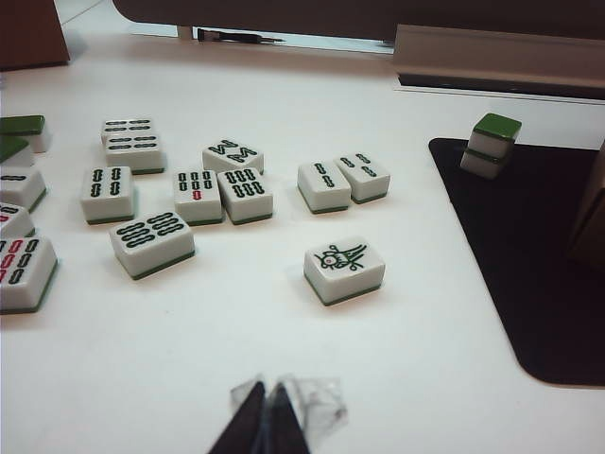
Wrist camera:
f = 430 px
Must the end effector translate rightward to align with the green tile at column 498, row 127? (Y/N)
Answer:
Y
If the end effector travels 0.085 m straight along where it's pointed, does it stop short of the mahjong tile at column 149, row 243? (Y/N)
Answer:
Y
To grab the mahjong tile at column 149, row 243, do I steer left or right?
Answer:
left
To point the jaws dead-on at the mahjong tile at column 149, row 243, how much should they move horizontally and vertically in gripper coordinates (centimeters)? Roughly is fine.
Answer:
9 to the left; 6 down
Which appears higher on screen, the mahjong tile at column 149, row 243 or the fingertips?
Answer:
the mahjong tile at column 149, row 243
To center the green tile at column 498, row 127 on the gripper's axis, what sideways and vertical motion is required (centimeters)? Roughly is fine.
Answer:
17 to the right; 3 down
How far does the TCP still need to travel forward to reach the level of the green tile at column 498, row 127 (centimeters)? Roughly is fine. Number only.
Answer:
32
